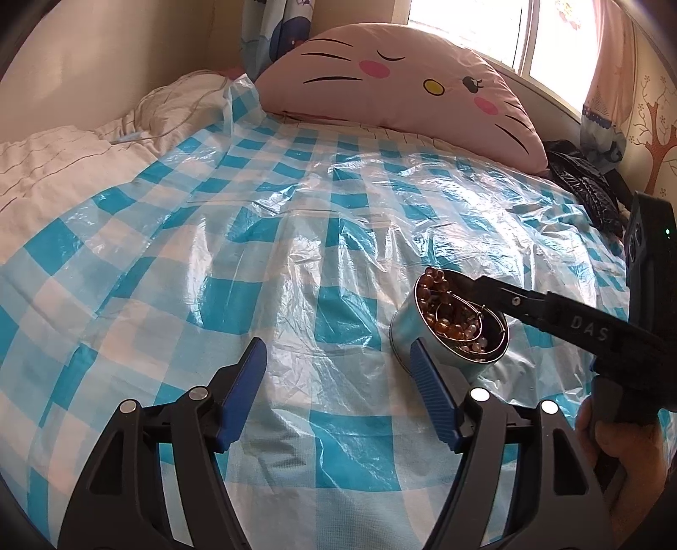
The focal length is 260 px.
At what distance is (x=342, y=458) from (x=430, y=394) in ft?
0.250

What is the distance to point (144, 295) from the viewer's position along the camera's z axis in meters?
0.176

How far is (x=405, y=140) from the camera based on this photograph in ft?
2.291

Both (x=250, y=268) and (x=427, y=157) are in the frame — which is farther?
(x=427, y=157)

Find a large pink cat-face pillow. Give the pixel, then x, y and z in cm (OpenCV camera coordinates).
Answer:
(405, 76), at (22.0, -62.8, 62.3)

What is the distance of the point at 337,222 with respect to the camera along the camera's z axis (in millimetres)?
302

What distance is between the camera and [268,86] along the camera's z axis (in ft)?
2.066

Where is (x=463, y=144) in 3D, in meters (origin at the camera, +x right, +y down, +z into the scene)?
(0.423, -0.433, 0.710)

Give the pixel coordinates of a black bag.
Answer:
(588, 190)

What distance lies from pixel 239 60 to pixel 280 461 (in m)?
1.168

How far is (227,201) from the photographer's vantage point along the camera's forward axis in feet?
1.007

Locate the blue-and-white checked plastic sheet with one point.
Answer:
[253,236]

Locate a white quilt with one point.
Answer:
(63, 148)

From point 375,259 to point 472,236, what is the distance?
0.182m

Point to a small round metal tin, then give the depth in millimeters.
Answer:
(410, 325), 187 millimeters

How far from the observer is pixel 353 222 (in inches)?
12.41

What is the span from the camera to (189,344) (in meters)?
0.169

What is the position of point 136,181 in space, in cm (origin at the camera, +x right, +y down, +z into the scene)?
(-28.7, -13.6, 27.4)

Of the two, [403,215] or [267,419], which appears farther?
[403,215]

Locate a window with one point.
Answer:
[499, 25]

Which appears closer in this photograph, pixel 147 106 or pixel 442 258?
pixel 442 258

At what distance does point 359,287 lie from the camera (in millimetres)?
237

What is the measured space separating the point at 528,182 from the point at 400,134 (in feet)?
1.492
